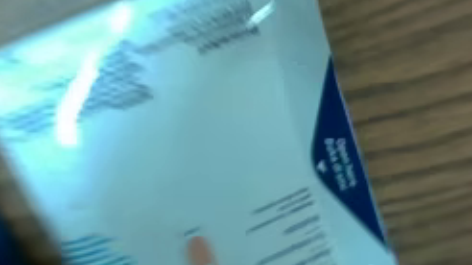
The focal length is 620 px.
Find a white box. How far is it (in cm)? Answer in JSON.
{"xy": [165, 110], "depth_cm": 14.4}
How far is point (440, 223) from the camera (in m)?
0.194
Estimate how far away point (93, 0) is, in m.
0.176
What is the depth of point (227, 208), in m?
0.149
